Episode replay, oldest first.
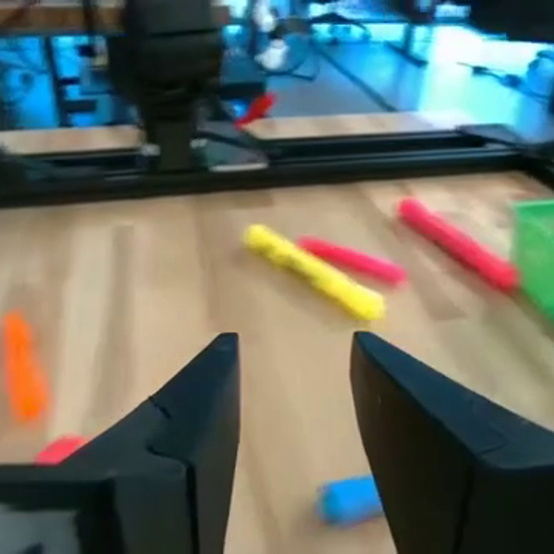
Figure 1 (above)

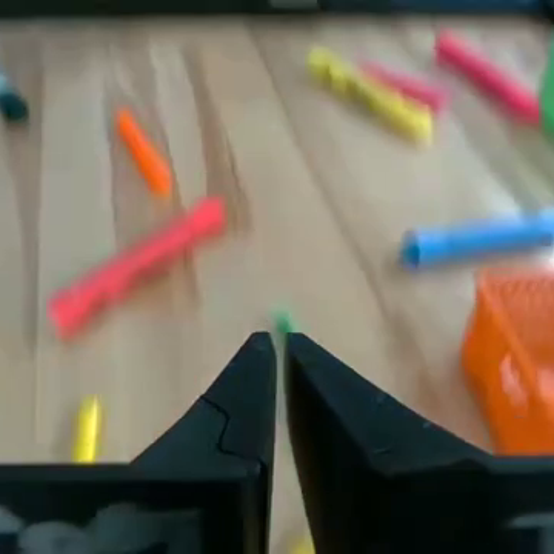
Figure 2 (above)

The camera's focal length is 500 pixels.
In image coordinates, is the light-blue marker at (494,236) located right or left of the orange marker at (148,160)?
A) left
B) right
B) right
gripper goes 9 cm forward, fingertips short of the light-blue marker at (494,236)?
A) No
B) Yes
B) Yes
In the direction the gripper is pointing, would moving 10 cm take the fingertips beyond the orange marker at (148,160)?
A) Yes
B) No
B) No
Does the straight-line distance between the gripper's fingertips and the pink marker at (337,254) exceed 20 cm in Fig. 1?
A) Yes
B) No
A) Yes
